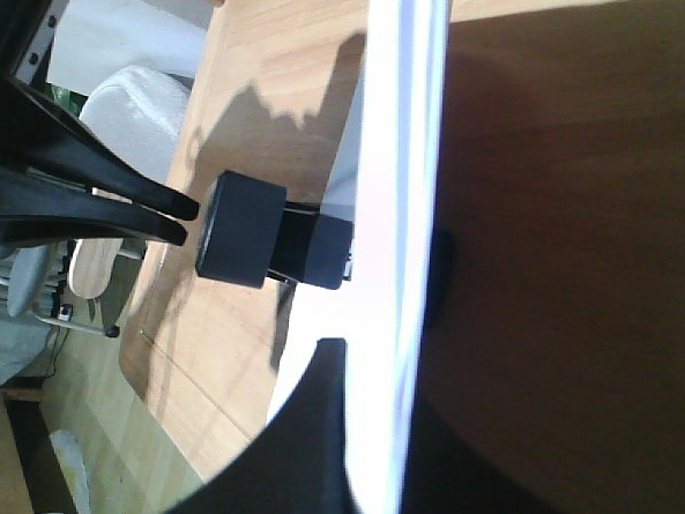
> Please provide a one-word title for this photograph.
Workspace
> Camera-wise, point (199, 22) or the point at (403, 150), which is closer?
The point at (403, 150)
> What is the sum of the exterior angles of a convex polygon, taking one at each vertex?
The exterior angles of a convex polygon sum to 360 degrees.
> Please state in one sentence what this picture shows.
The picture shows a wooden surface with a black, blocky object on it, dark gripper fingers at the left, and a long white strip running through the view.
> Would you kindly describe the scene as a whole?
The view is tilted and looks across a light wooden surface, on which a black object and a bright white strip cast or lie among strong shadows. Dark gripper fingers reach in from the left. Beyond the edge of the surface, a pale floor and some furniture with a white covering are visible.
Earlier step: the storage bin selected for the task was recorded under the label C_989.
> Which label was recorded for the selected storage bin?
The label C_989.
